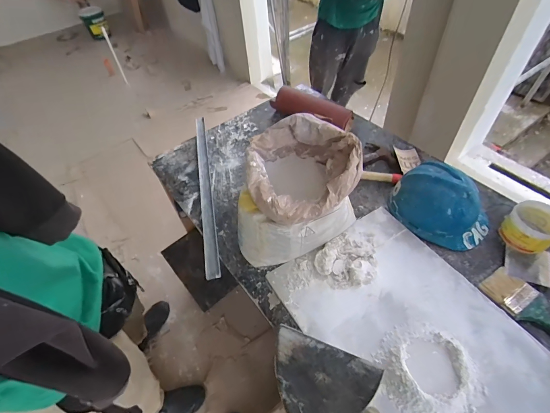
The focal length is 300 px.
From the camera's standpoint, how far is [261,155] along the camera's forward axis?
0.79m

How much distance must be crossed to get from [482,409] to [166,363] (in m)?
1.30

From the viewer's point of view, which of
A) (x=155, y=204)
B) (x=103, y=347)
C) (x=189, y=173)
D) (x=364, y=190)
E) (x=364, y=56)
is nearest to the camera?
(x=103, y=347)

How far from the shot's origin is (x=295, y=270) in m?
0.79

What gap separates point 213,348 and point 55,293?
101.3 centimetres

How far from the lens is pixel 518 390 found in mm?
598

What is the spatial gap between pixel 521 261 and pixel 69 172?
2810mm

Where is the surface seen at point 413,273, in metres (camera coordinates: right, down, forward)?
(0.355, 0.171, 0.775)

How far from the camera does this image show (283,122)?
0.75m

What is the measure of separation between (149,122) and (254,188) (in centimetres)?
235.9

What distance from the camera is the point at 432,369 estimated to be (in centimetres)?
61.3

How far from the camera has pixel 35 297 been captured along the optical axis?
50.7 centimetres

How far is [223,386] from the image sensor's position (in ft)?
4.33

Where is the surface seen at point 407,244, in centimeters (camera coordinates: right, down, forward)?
(35.7, 10.2, 81.2)

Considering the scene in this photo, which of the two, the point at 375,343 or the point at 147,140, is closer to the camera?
the point at 375,343

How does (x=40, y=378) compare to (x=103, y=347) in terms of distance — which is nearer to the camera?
(x=40, y=378)

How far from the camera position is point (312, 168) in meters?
0.88

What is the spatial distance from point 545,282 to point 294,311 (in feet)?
2.01

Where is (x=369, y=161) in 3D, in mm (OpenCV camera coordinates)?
(317, -150, 1016)

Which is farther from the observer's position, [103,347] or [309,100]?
[309,100]

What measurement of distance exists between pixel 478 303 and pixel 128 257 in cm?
174.6

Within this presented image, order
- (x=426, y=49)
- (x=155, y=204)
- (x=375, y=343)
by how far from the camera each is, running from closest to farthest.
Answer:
(x=375, y=343)
(x=426, y=49)
(x=155, y=204)

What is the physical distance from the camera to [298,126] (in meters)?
0.73
